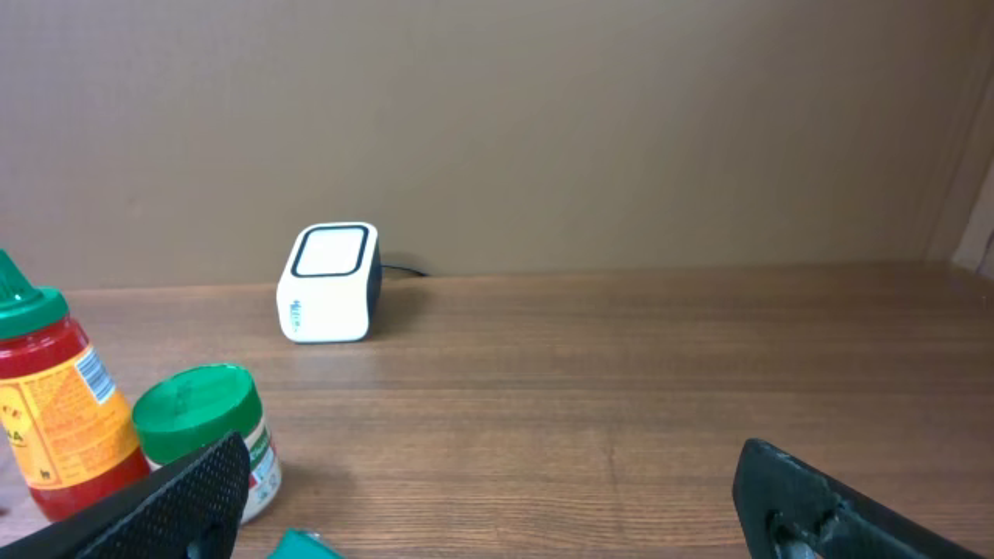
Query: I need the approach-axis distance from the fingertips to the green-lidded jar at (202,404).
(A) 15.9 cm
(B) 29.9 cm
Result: (A)
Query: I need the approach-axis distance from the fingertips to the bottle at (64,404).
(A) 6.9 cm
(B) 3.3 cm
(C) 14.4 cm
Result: (C)
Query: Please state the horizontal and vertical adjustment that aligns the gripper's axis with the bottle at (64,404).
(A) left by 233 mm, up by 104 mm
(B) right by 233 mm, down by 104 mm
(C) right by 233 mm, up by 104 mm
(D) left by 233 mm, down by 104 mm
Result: (D)
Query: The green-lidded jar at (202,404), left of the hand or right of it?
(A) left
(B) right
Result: (A)
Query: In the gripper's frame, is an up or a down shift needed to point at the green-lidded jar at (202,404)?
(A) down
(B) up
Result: (A)
